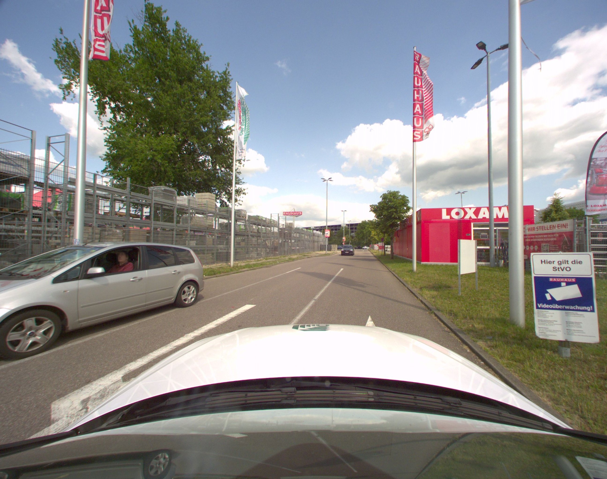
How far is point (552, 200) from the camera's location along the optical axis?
24394 millimetres

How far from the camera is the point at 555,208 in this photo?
24.4 meters

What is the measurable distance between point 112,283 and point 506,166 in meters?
7.18

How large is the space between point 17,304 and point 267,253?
2177cm

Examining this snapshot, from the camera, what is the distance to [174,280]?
5.22 m

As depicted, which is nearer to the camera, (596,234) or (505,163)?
(505,163)

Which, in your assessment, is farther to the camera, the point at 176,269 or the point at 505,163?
the point at 176,269

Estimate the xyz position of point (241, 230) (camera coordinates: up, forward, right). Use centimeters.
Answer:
(67, 2087, -608)

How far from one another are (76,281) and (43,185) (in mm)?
6738

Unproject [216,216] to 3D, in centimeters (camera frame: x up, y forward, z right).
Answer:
(177, 1891, -759)

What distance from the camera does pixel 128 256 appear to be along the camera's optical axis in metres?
4.74

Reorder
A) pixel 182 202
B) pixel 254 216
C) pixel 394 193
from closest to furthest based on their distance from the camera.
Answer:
1. pixel 182 202
2. pixel 394 193
3. pixel 254 216

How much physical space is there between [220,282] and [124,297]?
5.54 metres

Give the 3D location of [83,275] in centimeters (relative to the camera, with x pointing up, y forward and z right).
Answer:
(-60, 372, -367)

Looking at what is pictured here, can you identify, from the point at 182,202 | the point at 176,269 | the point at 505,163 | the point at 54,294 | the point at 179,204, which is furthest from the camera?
the point at 182,202

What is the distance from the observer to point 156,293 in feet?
16.0

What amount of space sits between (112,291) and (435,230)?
15.7 meters

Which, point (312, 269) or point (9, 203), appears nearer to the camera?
point (9, 203)

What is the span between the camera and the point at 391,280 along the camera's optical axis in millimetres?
9827

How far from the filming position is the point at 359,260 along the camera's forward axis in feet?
78.0

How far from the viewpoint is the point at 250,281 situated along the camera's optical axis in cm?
962

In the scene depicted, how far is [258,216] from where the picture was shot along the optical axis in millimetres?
24071

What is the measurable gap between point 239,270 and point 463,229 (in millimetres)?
14006
